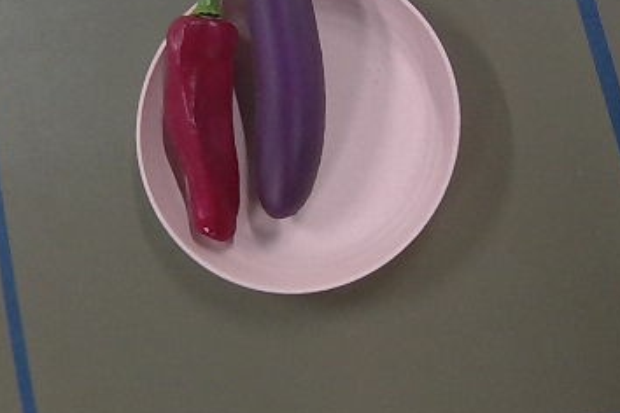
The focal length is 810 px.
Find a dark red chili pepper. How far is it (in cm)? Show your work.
Position in the image: (200, 37)
Endpoints: (199, 1), (202, 235)
Apparent span = √((202 - 199)² + (235 - 1)²) = 234 px
Actual span ≈ 14.1 cm
Distance from the camera = focal length · actual span / apparent span = 810 · 14.1 / 234 = 48.8 cm
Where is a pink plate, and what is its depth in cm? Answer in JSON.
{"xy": [391, 144], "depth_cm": 49.3}
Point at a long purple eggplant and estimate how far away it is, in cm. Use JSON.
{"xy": [289, 107], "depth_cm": 46.2}
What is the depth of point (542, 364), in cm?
46.3
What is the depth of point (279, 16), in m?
0.454
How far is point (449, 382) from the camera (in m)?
0.473
